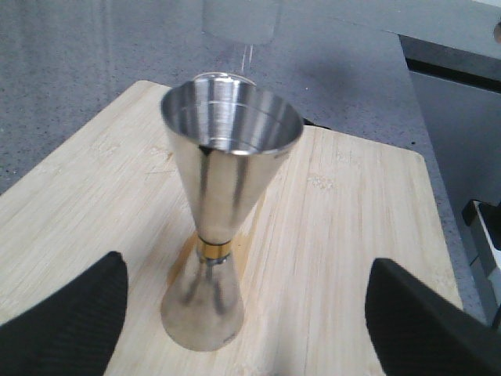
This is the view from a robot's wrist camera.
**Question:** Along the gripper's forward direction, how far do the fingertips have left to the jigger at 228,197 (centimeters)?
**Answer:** Something like 1.9 centimeters.

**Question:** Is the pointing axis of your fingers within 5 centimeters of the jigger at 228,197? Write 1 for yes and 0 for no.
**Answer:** 1

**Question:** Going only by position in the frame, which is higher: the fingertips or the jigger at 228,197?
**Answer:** In the frame, the jigger at 228,197 appears higher than the fingertips.

